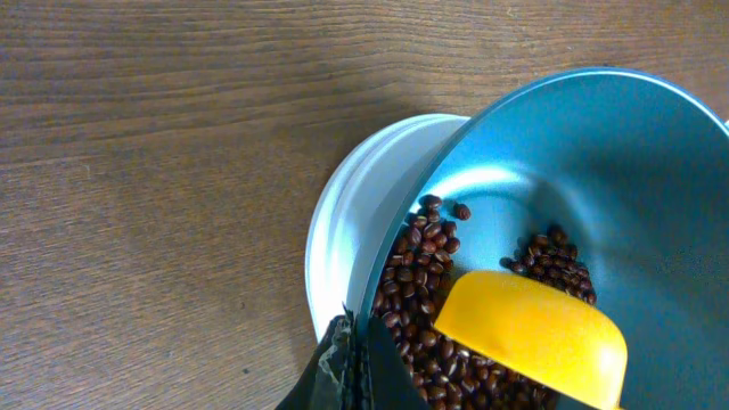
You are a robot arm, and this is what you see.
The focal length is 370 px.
The approach-axis offset between the TCP and the yellow scoop at pixel [530, 326] is two centimetres.
Relative to the end effector, the yellow scoop at pixel [530, 326] falls on the right.
